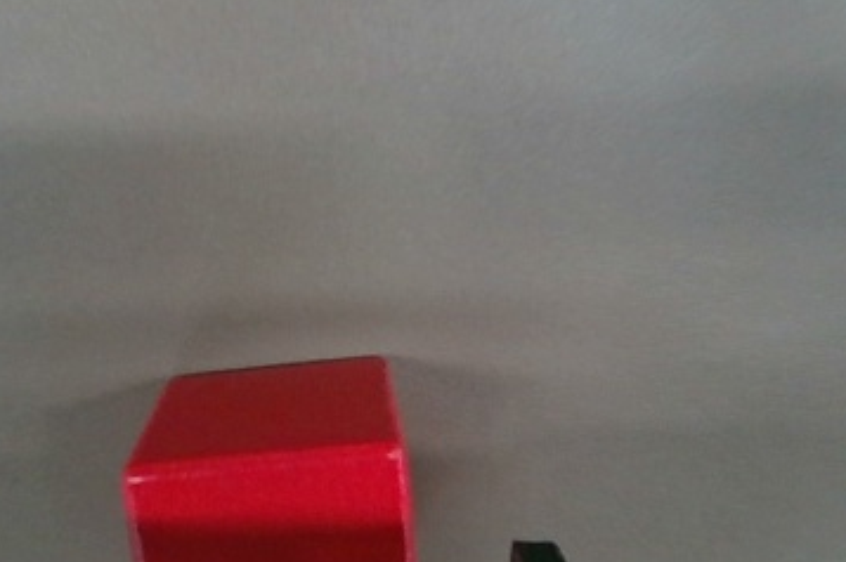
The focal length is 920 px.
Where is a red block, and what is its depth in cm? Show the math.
Location: (265, 480)
Edge pixels: (136, 549), (411, 521)
Apparent size = √((411 - 136)² + (549 - 521)²) = 276 px
Real size ≈ 4.9 cm
Distance = focal length × real size / apparent size = 920 × 4.9 / 276 = 16.3 cm
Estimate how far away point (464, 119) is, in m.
0.188
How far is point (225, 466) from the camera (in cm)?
16.0
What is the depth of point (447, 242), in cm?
19.3
